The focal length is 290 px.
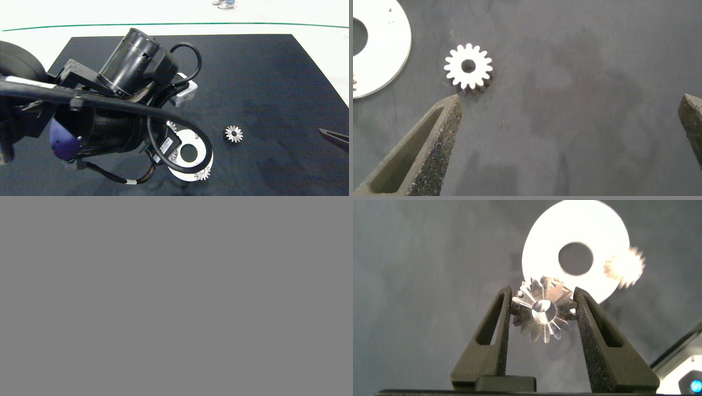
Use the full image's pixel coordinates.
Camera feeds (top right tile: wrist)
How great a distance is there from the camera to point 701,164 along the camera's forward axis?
4.13 inches

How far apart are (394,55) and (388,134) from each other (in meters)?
0.089

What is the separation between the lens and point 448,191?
1.051ft

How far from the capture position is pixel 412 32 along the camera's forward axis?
1.155 ft

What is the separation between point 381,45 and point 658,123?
0.340 m

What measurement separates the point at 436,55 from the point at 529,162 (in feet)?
0.542

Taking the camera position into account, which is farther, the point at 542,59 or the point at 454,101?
the point at 542,59

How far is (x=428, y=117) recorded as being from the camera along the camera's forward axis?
107 mm

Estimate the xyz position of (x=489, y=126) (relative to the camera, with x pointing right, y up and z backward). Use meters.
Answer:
(-0.044, -0.033, -0.338)

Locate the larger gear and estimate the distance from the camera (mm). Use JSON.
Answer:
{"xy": [467, 68], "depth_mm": 342}

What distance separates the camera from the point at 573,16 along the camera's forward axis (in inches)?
14.70

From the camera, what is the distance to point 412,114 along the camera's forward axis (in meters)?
0.334

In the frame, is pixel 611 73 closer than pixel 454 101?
No

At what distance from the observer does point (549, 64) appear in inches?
14.11

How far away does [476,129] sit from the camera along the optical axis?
336mm

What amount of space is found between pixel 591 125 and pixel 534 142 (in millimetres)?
73

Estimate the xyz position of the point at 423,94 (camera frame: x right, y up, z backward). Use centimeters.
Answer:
(-11.7, 0.3, -33.9)

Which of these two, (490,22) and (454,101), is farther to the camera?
(490,22)
